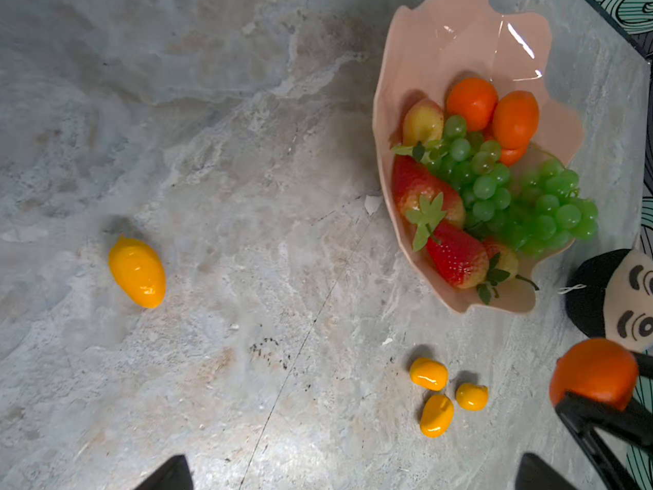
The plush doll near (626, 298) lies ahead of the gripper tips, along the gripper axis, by 278 millimeters.
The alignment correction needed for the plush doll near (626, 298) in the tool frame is 312 millimeters right and 117 millimeters down.
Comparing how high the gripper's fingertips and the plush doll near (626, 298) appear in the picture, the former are lower.
